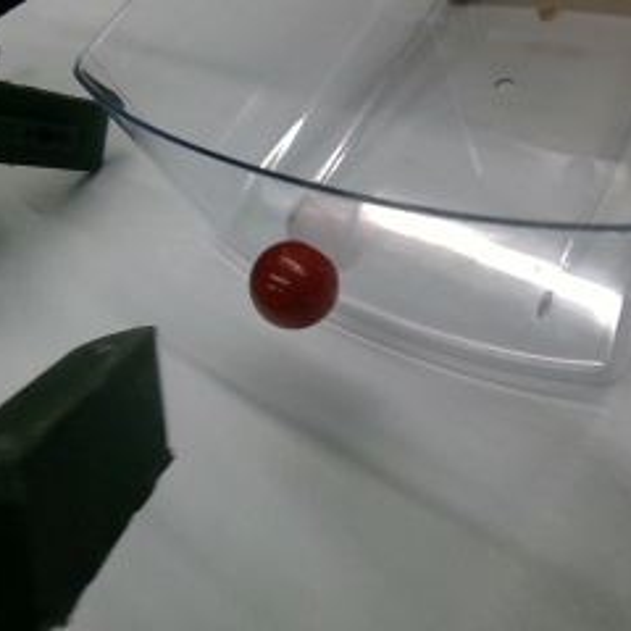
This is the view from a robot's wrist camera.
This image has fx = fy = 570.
<question>Width of the small red ball handle please. [cm]</question>
<answer>The small red ball handle measures 1.7 cm across.</answer>
<question>What's the distance from my viewpoint to the small red ball handle in cm?</question>
<answer>Judging by eye, the small red ball handle is 10.9 cm from the camera.</answer>
